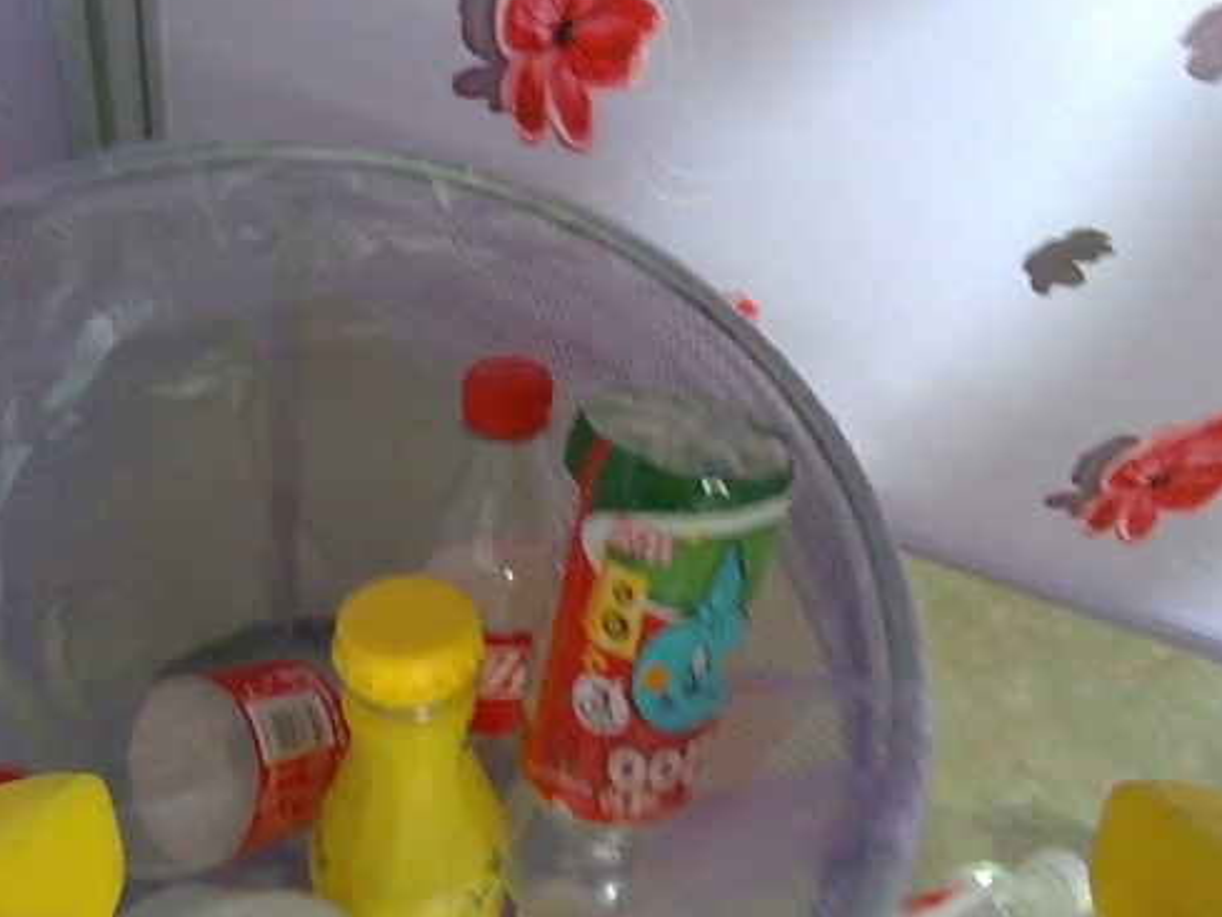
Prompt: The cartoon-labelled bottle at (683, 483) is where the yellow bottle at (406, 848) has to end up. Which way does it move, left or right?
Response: Right

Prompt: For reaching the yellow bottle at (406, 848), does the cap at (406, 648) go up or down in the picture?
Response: Down

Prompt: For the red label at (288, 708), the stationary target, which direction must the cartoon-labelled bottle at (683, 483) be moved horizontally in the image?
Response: Left

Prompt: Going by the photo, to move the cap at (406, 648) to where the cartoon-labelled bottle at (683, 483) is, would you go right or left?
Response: Right

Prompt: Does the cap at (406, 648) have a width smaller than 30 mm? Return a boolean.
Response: False

